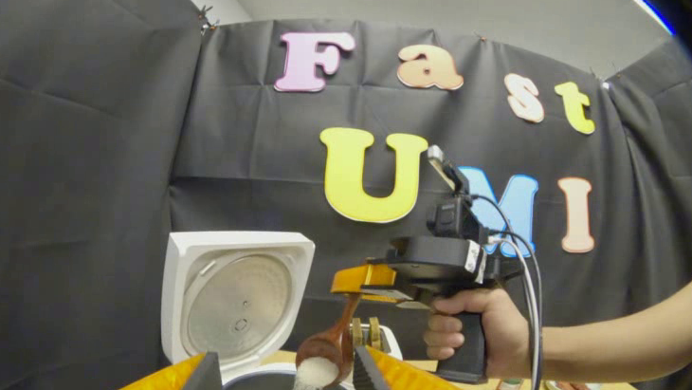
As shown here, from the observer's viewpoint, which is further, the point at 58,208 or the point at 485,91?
the point at 485,91

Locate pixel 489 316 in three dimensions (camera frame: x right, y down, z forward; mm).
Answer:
(134, 115, 228)

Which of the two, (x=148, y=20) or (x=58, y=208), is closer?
(x=58, y=208)

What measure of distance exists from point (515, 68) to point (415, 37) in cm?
46.2

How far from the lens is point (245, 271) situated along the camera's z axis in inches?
15.46

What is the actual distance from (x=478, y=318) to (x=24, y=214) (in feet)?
2.655

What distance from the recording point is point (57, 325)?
0.401m

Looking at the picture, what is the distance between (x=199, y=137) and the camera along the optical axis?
0.994 m

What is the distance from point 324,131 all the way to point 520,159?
0.747 metres

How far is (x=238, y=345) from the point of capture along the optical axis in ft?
1.359

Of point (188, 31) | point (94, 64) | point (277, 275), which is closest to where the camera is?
point (277, 275)

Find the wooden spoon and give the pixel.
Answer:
(329, 343)

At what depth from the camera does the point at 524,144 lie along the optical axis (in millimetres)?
1020

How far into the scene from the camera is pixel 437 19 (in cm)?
215.0

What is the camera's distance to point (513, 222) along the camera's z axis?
97.8cm

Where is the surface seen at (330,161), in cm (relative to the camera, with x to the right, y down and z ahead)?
(-4.9, -12.5, 99.9)

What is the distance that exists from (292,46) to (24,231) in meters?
1.161

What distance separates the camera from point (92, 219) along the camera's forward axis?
1.887 feet
